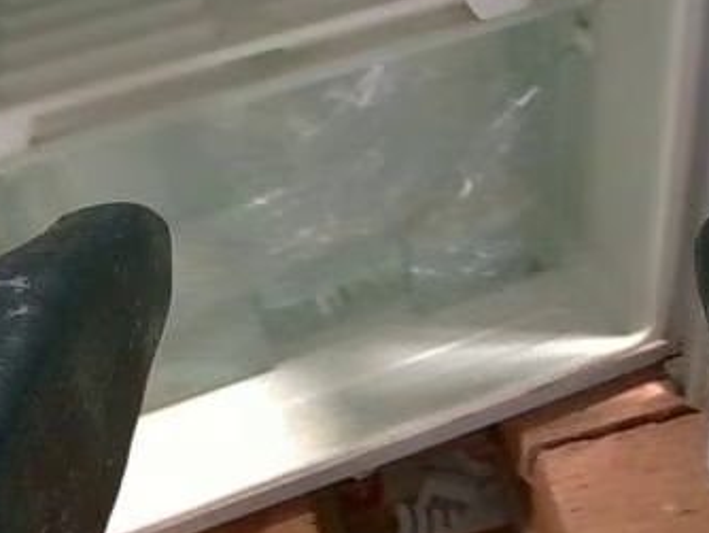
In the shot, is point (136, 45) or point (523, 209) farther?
point (523, 209)

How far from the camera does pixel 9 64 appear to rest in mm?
490

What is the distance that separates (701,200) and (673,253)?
56 mm

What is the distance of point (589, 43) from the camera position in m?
0.525

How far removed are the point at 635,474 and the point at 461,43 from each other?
32.0 centimetres

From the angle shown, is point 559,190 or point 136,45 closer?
point 136,45

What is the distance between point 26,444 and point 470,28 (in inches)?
18.13

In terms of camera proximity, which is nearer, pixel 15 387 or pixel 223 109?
pixel 15 387

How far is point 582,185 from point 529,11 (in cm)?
15.8

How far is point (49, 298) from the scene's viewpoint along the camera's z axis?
0.240 feet

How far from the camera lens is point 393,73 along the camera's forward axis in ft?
1.644

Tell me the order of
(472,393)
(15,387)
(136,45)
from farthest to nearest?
(472,393) → (136,45) → (15,387)

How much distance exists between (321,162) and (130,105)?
123mm

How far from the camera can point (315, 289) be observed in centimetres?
60.9

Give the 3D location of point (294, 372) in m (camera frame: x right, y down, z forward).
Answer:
(-0.043, 0.075, 0.631)

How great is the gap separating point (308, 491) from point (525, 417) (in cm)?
16.5

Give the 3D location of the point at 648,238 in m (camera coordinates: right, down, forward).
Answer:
(0.189, -0.018, 0.548)

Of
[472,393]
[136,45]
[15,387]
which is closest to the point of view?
[15,387]

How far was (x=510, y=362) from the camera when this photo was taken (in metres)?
0.612

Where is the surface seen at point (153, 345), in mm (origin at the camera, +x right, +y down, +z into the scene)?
(-23, 9, 100)

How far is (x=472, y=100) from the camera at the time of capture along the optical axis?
0.533 metres

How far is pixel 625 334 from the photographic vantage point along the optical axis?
2.004 ft

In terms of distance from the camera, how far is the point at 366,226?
0.583 meters
